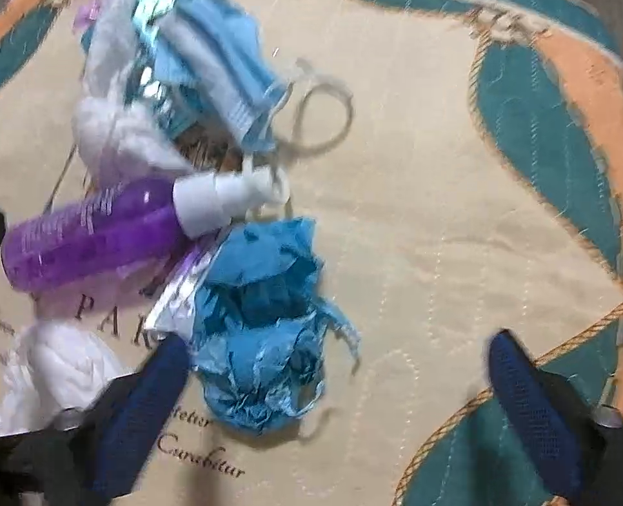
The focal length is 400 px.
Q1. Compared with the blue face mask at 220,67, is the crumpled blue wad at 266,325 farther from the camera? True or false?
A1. False.

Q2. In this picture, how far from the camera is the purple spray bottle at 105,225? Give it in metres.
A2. 0.133 metres.

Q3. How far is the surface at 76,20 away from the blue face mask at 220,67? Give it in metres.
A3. 0.126 metres.

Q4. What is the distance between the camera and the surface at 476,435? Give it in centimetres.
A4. 12.6 centimetres.

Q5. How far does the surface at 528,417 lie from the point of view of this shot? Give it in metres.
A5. 0.082 metres.

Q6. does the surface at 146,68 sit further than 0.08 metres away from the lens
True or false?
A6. True.

